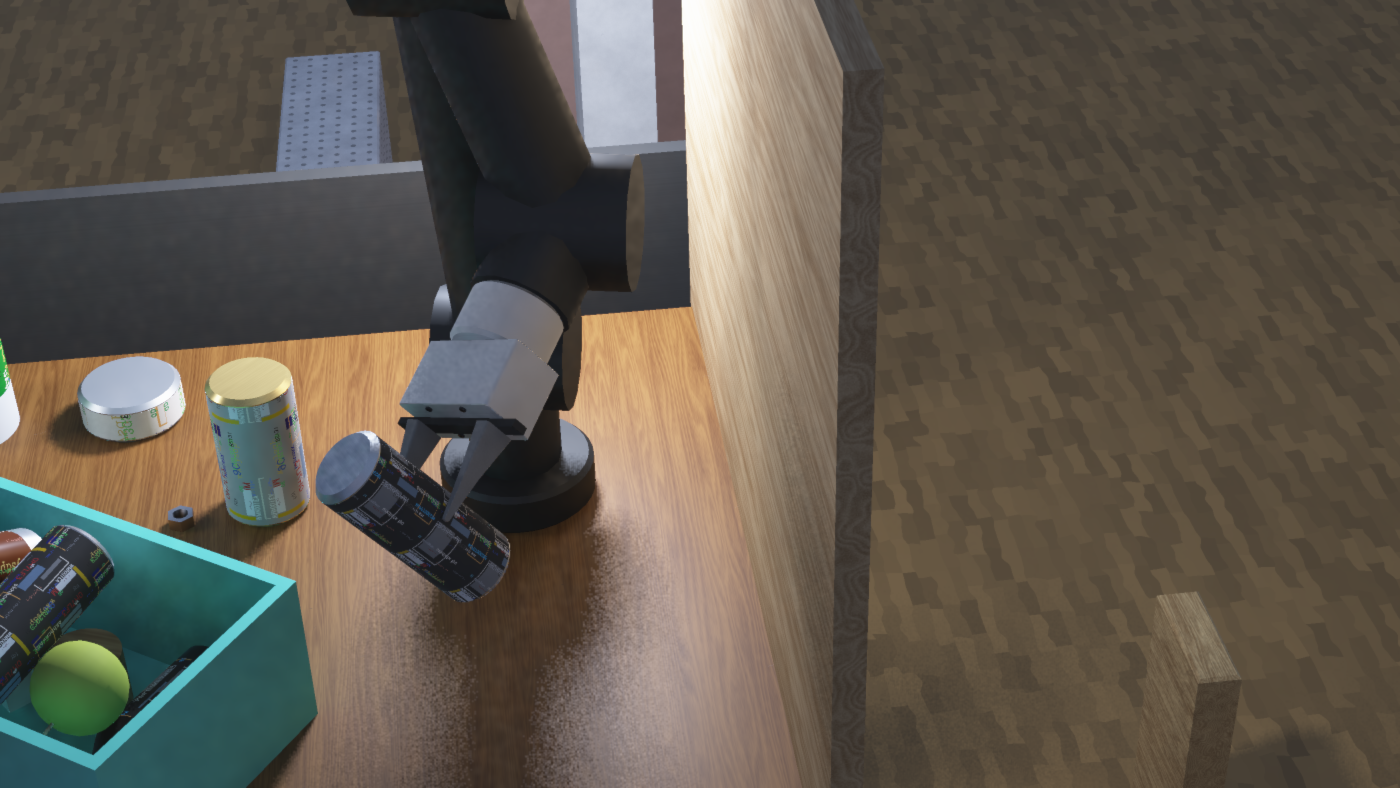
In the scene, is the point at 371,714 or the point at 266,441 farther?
the point at 266,441

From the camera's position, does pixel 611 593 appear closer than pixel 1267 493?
Yes

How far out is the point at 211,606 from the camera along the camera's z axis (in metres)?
1.472

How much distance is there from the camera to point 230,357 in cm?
187.5

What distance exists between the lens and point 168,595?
1.490m

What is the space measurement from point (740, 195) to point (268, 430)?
1.374 ft

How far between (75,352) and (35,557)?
0.615 m

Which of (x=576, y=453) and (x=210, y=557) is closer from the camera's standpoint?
(x=210, y=557)

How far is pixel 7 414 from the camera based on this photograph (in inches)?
69.80

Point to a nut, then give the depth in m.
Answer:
(181, 518), 1.667 m

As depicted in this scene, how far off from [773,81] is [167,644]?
0.619m

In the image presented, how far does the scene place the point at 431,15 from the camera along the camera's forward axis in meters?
1.331

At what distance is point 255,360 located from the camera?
5.403ft

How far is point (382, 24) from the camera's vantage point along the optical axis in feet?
15.388

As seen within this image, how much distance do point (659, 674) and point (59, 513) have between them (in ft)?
1.443

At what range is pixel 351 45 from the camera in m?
4.604

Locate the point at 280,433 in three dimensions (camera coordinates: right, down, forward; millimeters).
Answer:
(-322, 30, 1629)

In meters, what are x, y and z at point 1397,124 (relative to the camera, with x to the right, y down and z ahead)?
(1.377, -0.532, 4.195)
